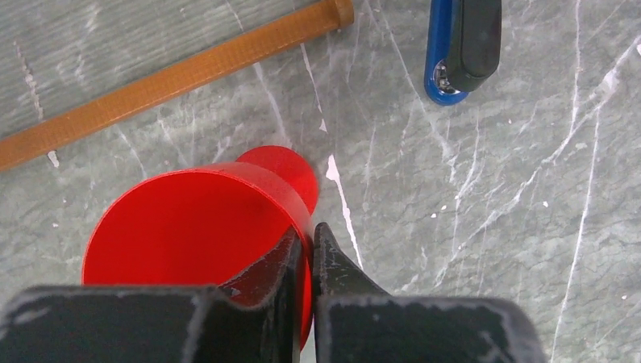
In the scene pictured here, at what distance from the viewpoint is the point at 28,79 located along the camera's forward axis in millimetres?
286

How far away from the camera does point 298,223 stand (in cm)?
12.8

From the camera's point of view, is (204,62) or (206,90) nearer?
(204,62)

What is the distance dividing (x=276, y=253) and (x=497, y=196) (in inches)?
9.46

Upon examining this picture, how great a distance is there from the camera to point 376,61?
0.277 metres

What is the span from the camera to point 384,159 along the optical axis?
0.284m

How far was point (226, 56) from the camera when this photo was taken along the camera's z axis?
0.259m

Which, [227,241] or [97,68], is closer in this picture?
[227,241]

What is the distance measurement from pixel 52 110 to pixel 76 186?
64mm

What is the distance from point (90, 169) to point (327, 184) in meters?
0.199

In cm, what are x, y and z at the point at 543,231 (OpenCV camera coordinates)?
(18.7, 4.2, 28.5)

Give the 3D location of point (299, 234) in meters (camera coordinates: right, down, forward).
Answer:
(-0.007, 0.018, 0.122)

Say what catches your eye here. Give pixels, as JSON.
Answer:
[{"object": "red wine glass", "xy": [186, 224]}]

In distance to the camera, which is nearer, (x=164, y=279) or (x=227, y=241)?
(x=164, y=279)

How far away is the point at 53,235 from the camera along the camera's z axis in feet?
0.981

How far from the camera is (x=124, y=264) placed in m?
0.143

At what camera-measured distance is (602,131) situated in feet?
0.907

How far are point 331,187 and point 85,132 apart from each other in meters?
0.197
